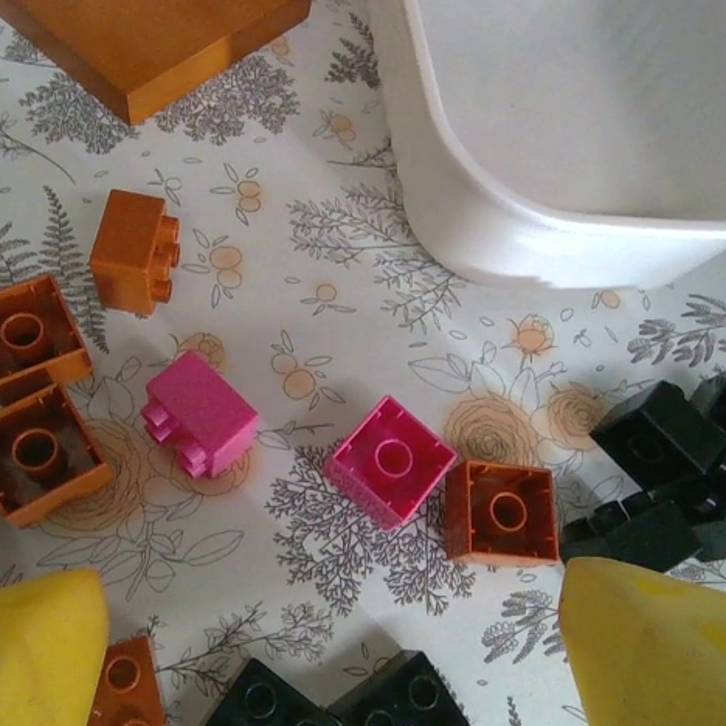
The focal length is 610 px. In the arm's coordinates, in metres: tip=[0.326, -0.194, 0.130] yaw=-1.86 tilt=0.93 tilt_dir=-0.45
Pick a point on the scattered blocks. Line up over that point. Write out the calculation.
Scattered blocks: pixel (391, 459)
Where the gripper would land: (259, 634)
Error right in the image ≈ 0.040 m
Error up in the image ≈ 0.054 m
Image right, in the arm's axes = (cos(yaw), sin(yaw)) = (cos(-1.86), sin(-1.86)) = (-0.285, -0.958)
Image up, in the arm's axes = (-sin(yaw), cos(yaw)) = (0.958, -0.285)
Move = error right * image right + error up * image up = 0.040 * (-0.285, -0.958) + 0.054 * (0.958, -0.285) = (0.040, -0.054) m
New position = tip + move = (0.326, -0.194) + (0.040, -0.054) = (0.366, -0.248) m
Distance to move = sqrt(0.040^2 + (-0.054)^2) = 0.067 m
Lined up before moving (within 0.02 m)? 0.067 >= 0.02, so no
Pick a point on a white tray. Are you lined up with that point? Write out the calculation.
White tray: pixel (518, 233)
Where the gripper would land: (259, 634)
Error right in the image ≈ 0.077 m
Error up in the image ≈ 0.122 m
Image right, in the arm's axes = (cos(yaw), sin(yaw)) = (cos(-1.86), sin(-1.86)) = (-0.285, -0.958)
Image up, in the arm's axes = (-sin(yaw), cos(yaw)) = (0.958, -0.285)
Move = error right * image right + error up * image up = 0.077 * (-0.285, -0.958) + 0.122 * (0.958, -0.285) = (0.095, -0.109) m
New position = tip + move = (0.326, -0.194) + (0.095, -0.109) = (0.421, -0.303) m
Distance to move = sqrt(0.095^2 + (-0.109)^2) = 0.145 m
Lined up (within 0.02 m)? 0.145 >= 0.02, so no
